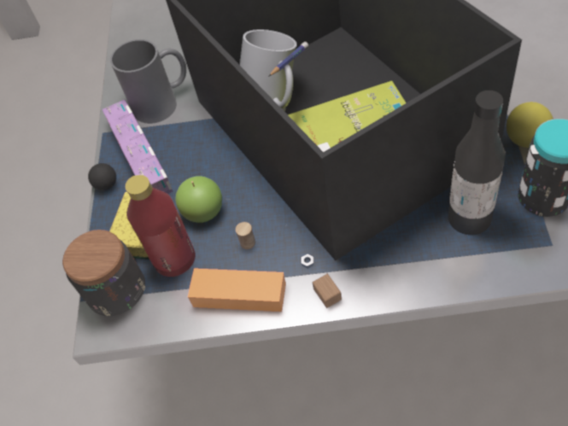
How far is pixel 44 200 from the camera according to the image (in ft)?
6.631

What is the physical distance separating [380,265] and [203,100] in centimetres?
41.6

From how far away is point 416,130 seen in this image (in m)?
0.818

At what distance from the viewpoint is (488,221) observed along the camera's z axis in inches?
35.60

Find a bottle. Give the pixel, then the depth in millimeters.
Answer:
(159,227), 852 millimeters

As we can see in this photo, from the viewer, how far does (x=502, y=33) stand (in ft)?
2.727

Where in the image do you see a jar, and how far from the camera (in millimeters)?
(103,272), 845 millimeters

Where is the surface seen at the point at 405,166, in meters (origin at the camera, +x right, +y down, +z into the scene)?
(0.157, -0.061, 0.859)

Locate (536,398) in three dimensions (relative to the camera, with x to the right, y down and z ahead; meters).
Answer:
(0.569, 0.417, 1.483)

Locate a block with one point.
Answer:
[327, 290]

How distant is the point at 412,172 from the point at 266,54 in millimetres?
294

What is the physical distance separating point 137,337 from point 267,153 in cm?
30.7

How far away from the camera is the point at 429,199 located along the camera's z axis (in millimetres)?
959

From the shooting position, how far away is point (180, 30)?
3.260ft

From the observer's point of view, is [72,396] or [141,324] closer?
[141,324]

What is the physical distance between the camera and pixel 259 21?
1092 mm

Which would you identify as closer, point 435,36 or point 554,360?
point 435,36

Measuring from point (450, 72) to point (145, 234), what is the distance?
495mm

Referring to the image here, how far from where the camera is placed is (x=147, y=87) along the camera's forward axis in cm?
106.6

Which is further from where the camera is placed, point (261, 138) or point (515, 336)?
point (515, 336)
